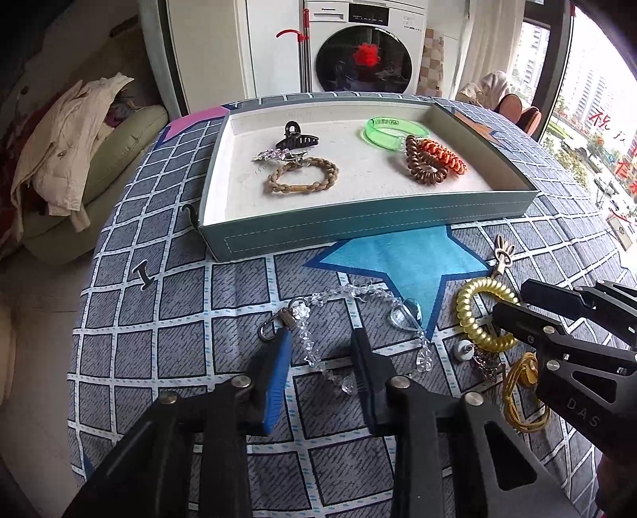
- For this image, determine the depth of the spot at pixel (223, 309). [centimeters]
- About 14.0 centimeters.
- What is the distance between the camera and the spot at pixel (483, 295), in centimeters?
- About 14.4 centimeters.
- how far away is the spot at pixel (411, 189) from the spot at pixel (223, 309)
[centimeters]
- About 17.7 centimeters.
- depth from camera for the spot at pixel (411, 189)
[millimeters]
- About 197 millimeters.
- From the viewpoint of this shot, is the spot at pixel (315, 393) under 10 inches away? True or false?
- True.
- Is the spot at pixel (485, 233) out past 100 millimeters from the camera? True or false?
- True.
